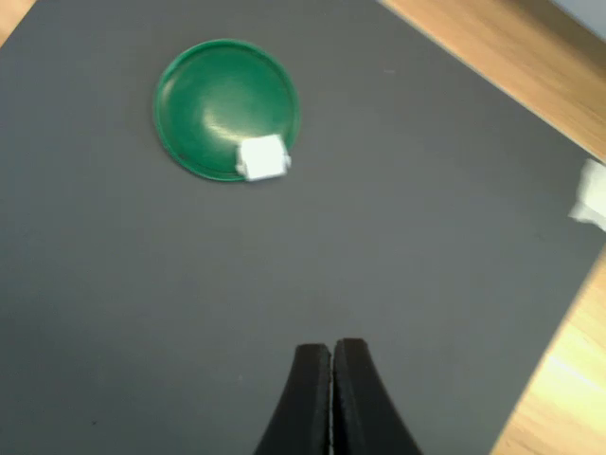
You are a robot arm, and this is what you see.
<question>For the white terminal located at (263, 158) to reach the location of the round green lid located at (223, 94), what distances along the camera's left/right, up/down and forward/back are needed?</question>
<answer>2cm to the left, 4cm up, 0cm back</answer>
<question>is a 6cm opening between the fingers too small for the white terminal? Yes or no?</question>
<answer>no</answer>
